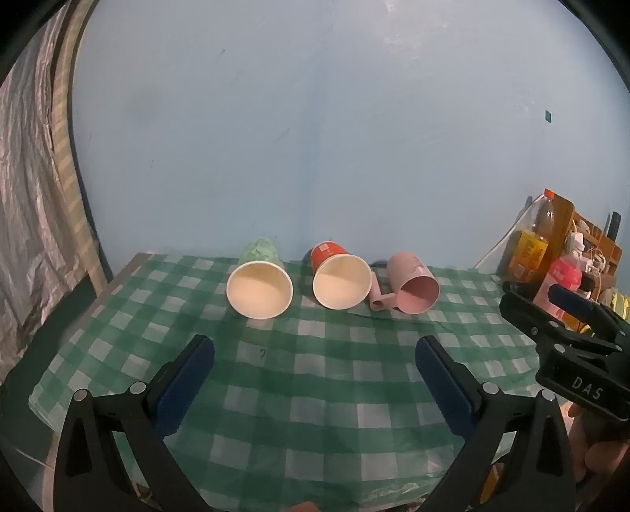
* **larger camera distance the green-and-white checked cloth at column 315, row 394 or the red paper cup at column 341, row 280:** the red paper cup
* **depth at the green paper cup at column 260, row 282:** 36.6 cm
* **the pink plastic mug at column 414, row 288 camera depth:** 39.1 cm
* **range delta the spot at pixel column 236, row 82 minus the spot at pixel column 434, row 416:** 8.8 cm
